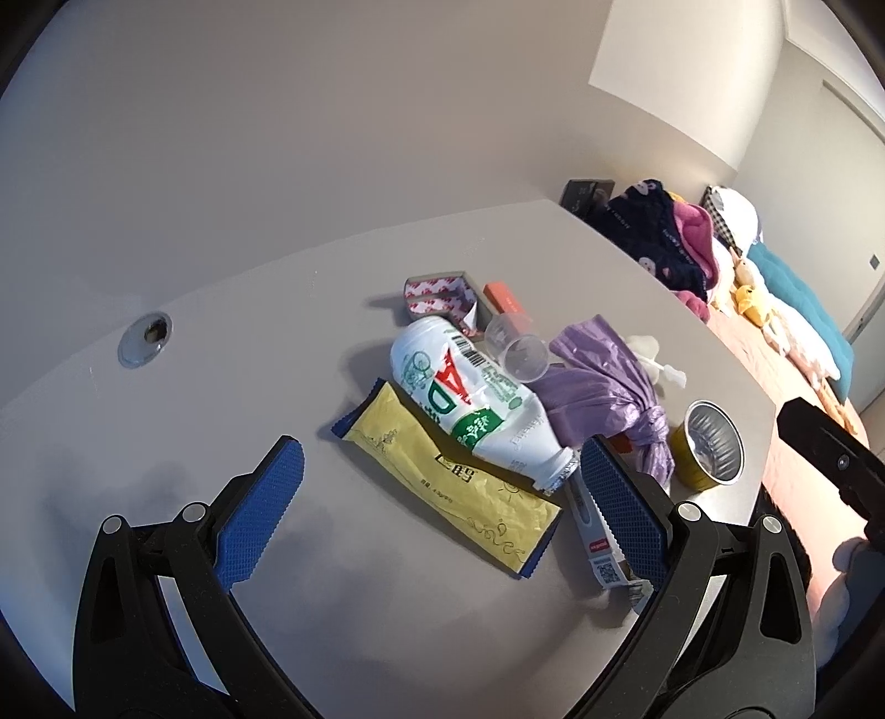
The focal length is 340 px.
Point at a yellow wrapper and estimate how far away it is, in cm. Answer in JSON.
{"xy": [442, 469], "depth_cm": 18.4}
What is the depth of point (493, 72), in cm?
27.7
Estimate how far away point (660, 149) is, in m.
0.620
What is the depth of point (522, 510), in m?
0.180
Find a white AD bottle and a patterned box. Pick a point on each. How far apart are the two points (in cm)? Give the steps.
White AD bottle: pixel (470, 397), depth: about 21.0 cm
Patterned box: pixel (437, 295), depth: about 28.7 cm
Gap in the image plane: about 8.0 cm
Depth gap = 28.7 - 21.0 = 7.7 cm
Straight-line distance = sqrt(gap in the image plane^2 + depth gap^2) = sqrt(8.0^2 + 7.7^2) = 11.1 cm
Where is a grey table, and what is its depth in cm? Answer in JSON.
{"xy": [222, 343], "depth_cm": 23.6}
